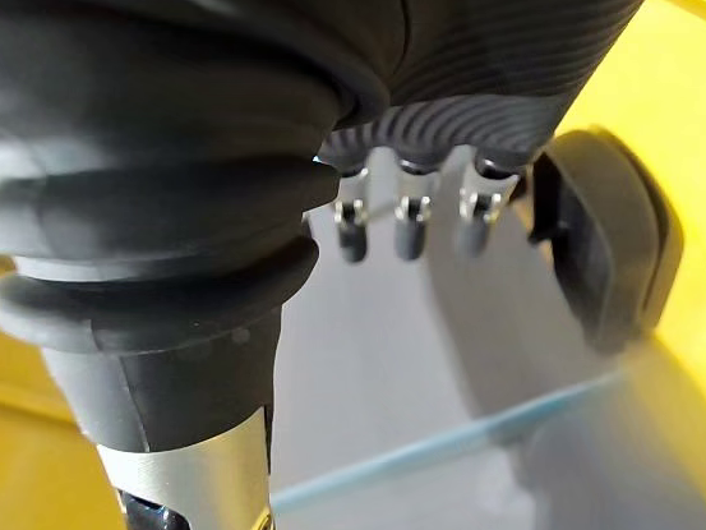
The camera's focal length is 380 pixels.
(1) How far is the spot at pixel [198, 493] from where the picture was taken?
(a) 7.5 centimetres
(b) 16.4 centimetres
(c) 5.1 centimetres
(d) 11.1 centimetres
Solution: a
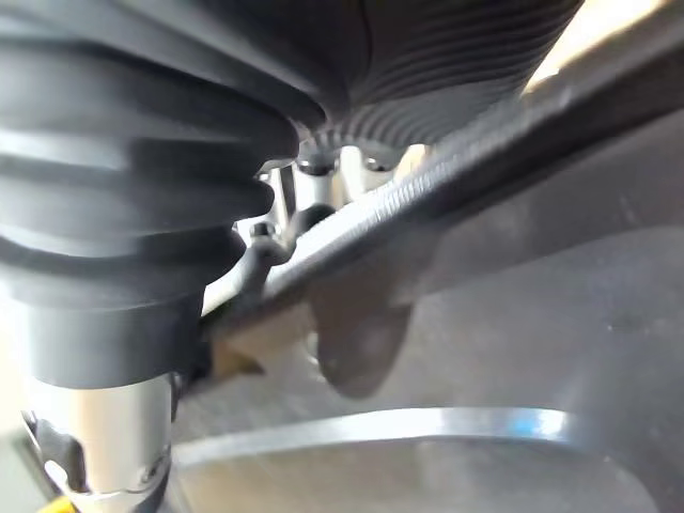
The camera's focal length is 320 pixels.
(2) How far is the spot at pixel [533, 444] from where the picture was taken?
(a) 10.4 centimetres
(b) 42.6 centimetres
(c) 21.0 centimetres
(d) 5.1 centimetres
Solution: a
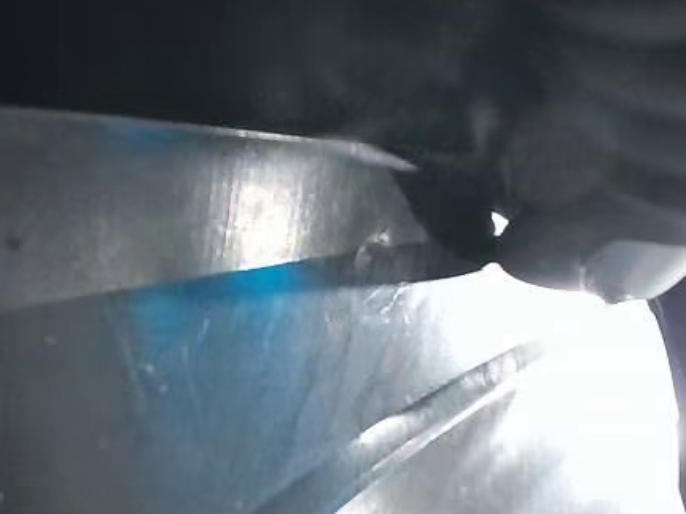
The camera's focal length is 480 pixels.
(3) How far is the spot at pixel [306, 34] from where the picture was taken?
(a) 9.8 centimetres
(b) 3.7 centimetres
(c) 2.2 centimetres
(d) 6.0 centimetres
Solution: d
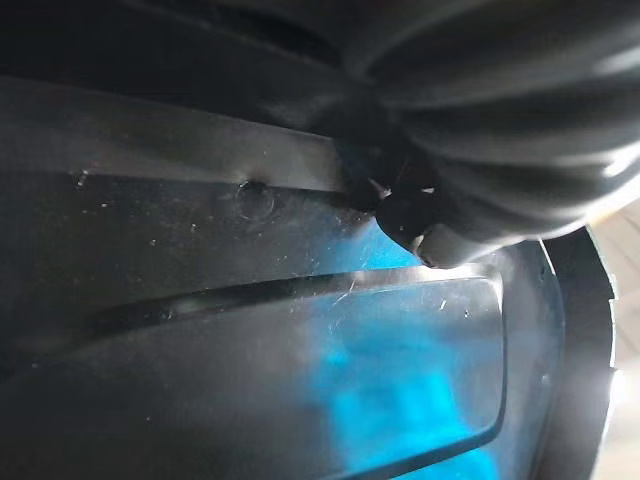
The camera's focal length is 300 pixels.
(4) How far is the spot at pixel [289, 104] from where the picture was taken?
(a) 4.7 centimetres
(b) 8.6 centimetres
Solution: b
